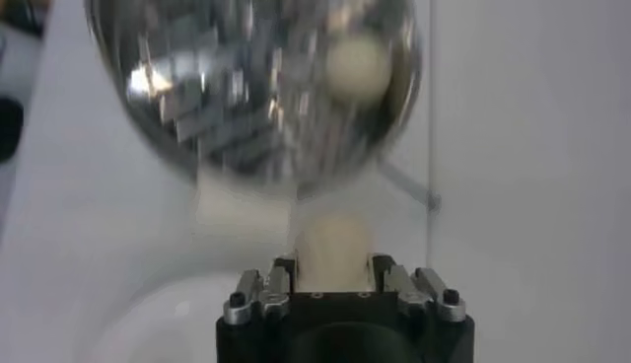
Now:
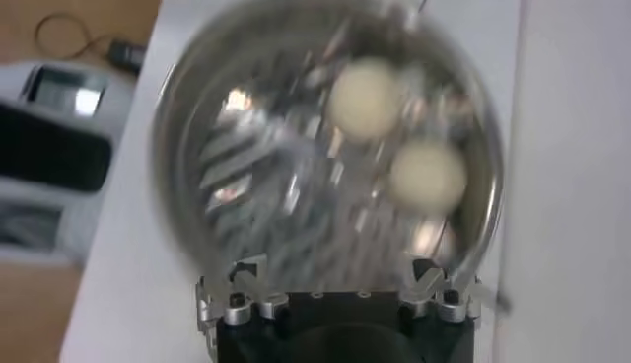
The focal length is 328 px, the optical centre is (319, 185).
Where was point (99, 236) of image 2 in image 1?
[24, 160]
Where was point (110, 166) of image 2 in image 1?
[22, 131]
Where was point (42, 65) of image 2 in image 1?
out of view
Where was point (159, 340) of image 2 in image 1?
[107, 262]
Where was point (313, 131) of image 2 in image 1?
[250, 25]
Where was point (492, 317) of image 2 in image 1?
[424, 220]
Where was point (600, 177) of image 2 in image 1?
[501, 92]
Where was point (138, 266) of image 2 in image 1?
[75, 190]
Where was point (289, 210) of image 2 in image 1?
[234, 95]
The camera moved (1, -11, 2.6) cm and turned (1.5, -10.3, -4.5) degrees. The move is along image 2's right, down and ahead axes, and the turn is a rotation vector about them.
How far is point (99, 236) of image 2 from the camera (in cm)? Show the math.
Same point in image 1: (24, 160)
Lens distortion: small
Without the rotation = (24, 160) rotated by (-1.5, 10.3, 4.5) degrees = (119, 153)
Disparity in y = 153 - 236 = -83 px
Pixels from centre = 153 - 185 = -32 px
Depth = (focal length * move down - pixels from centre * move ahead) / disparity = (328 * (-11) - (-32) * 2.6) / (-83) = (-3608 - (-83.2)) / (-83) = -3524.8 / (-83) = 42.5 cm
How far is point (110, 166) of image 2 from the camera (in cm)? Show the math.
Same point in image 1: (22, 131)
Lens distortion: small
Without the rotation = (22, 131) rotated by (-1.5, 10.3, 4.5) degrees = (120, 128)
Disparity in y = 128 - 166 = -38 px
Pixels from centre = 128 - 185 = -57 px
Depth = (focal length * move down - pixels from centre * move ahead) / disparity = (328 * (-11) - (-57) * 2.6) / (-38) = (-3608 - (-148.2)) / (-38) = -3459.8 / (-38) = 91.0 cm
